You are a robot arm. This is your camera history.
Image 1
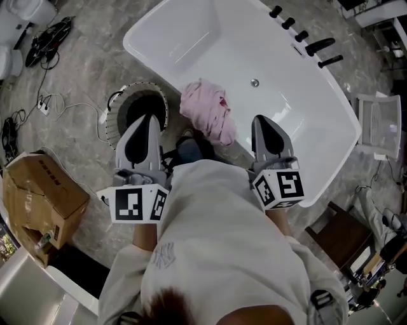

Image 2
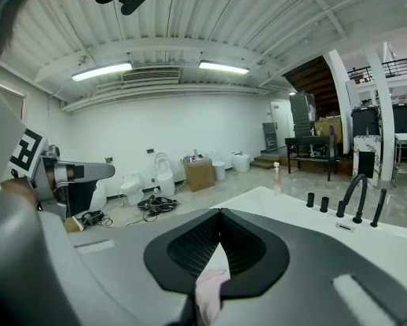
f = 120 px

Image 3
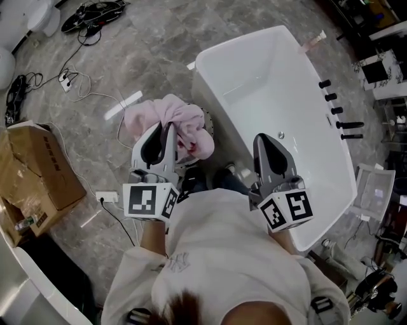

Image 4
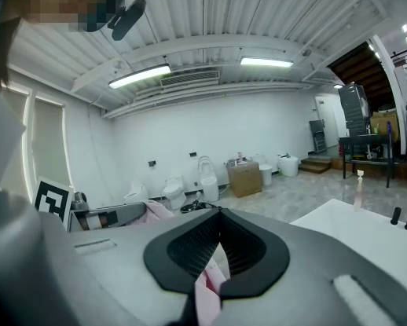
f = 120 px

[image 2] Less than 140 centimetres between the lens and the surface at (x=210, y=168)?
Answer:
No.
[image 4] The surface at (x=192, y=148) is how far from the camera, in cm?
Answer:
Approx. 302 centimetres.
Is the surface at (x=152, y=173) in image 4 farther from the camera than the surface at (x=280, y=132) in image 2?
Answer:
No.
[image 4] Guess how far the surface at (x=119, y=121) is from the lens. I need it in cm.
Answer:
Approx. 299 centimetres.
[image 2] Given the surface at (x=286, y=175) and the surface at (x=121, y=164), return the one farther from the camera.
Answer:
The surface at (x=121, y=164).
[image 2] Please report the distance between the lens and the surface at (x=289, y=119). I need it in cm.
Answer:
Approx. 440 centimetres.
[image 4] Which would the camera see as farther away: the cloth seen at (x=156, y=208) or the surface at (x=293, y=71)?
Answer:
The surface at (x=293, y=71).
